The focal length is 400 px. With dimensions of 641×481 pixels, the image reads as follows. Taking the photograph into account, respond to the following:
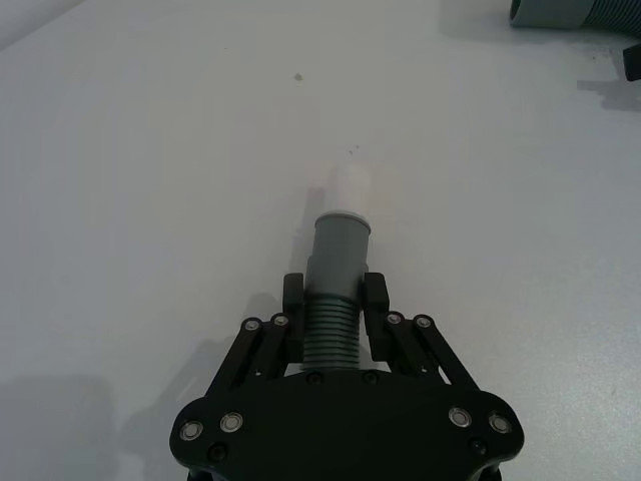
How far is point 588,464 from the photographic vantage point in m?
0.148

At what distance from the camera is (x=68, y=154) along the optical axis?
22.3 cm

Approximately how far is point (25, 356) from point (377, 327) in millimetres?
155

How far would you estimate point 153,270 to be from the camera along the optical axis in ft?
0.630

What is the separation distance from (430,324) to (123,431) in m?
0.131

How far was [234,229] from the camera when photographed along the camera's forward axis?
202 mm

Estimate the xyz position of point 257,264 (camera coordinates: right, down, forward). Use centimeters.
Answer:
(-3.0, 1.1, 19.3)

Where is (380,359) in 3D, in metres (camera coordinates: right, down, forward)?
(0.023, 0.045, 0.150)

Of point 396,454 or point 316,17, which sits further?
point 316,17

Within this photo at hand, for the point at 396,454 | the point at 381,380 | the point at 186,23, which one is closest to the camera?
the point at 396,454

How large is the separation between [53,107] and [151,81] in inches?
2.39

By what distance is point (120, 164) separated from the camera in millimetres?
221

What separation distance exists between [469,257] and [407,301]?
0.127 feet

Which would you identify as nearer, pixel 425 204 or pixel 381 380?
pixel 381 380

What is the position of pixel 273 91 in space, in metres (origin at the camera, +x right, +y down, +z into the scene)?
(-0.028, -0.094, 0.245)

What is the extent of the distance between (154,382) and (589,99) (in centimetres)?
27.9

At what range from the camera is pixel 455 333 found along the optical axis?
17.4 cm

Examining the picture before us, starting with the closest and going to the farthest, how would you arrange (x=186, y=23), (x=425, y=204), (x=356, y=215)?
(x=356, y=215), (x=425, y=204), (x=186, y=23)

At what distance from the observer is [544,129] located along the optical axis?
0.223 meters

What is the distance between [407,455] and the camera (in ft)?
0.292

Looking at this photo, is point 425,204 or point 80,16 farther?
point 80,16

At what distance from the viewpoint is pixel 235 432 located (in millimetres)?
94

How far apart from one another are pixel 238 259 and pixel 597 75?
0.241 meters
